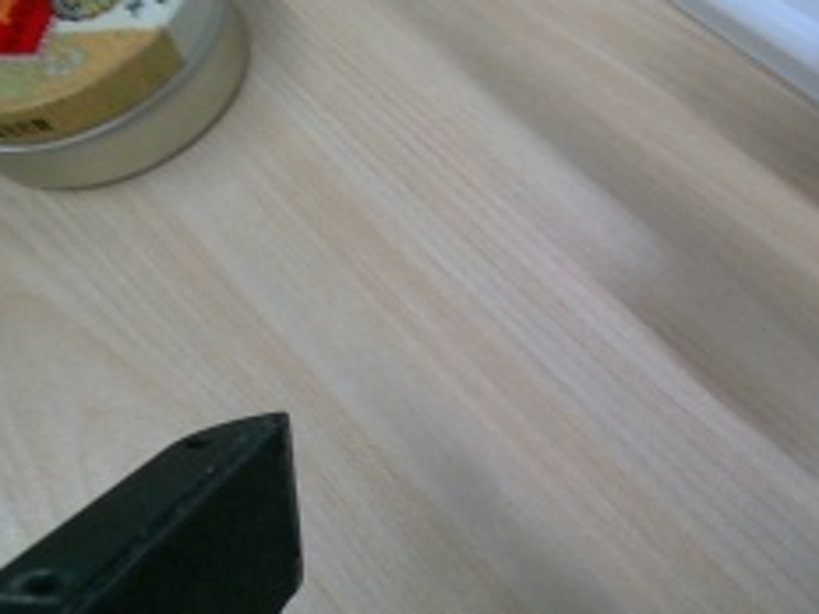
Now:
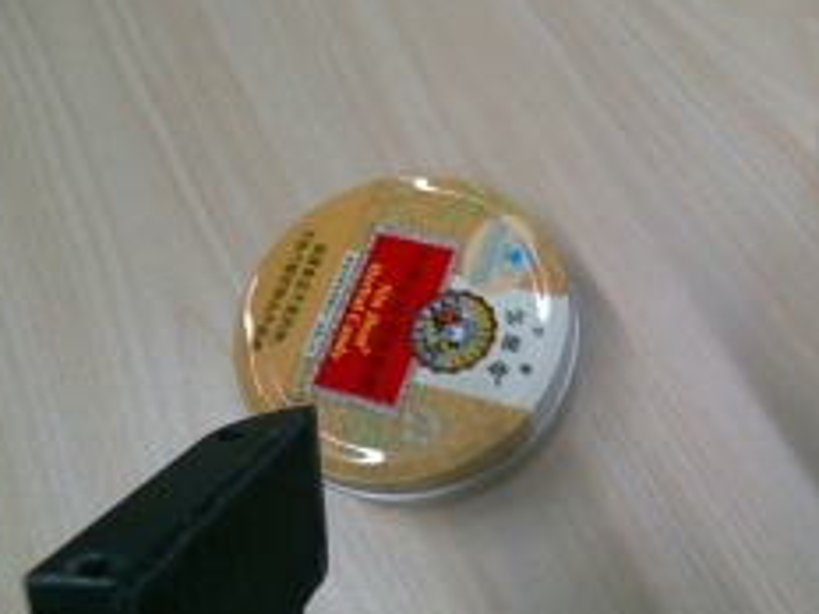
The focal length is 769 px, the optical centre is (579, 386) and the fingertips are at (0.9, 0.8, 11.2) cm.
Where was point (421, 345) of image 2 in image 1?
[60, 5]
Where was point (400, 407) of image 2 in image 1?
[42, 53]
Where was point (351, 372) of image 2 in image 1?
out of view
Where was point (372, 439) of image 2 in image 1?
[16, 81]
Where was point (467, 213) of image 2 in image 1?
out of view
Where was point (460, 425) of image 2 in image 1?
[101, 52]
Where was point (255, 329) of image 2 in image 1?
out of view
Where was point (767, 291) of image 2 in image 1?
out of view
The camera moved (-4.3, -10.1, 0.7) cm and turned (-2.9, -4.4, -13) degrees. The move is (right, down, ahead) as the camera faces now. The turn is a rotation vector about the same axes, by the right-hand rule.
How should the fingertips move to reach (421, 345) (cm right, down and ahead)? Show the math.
In image 1: (60, 5)
Lens distortion: small
Corrected for the turn = (60, 5) rotated by (2.9, 4.4, 13) degrees = (227, -127)
Shift in y = -127 - 345 = -472 px
Pixels from centre = -127 - 386 = -513 px
Depth = (focal length * move down - pixels from centre * move ahead) / shift = (769 * (-10.1) - (-513) * 0.7) / (-472) = (-7766.9 - (-359.1)) / (-472) = -7407.8 / (-472) = 15.7 cm
Right of the camera = (x - centre x) * depth / focal length = (421 - 579) * 15.7 / 769 = -3.2 cm
Down from the camera = (y - centre y) * depth / focal length = (345 - 386) * 15.7 / 769 = -0.8 cm
Offset = (right, down, depth) - fingertips = (-3.2, -0.8, 15.7) - (0.9, 0.8, 11.2) = (-4.1, -1.6, 4.5) cm
Between the fingers? no
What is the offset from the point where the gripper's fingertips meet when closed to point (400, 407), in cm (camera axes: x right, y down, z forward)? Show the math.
In image 1: (42, 53)
Lens distortion: small
Corrected for the turn = (42, 53) rotated by (2.9, 4.4, 13) degrees = (202, -82)
Shift in y = -82 - 407 = -489 px
Pixels from centre = -82 - 386 = -468 px
Depth = (focal length * move down - pixels from centre * move ahead) / shift = (769 * (-10.1) - (-468) * 0.7) / (-489) = (-7766.9 - (-327.6)) / (-489) = -7439.3 / (-489) = 15.2 cm
Right of the camera = (x - centre x) * depth / focal length = (400 - 579) * 15.2 / 769 = -3.5 cm
Down from the camera = (y - centre y) * depth / focal length = (407 - 386) * 15.2 / 769 = 0.4 cm
Offset = (right, down, depth) - fingertips = (-3.5, 0.4, 15.2) - (0.9, 0.8, 11.2) = (-4.4, -0.4, 4.0) cm
Between the fingers? no
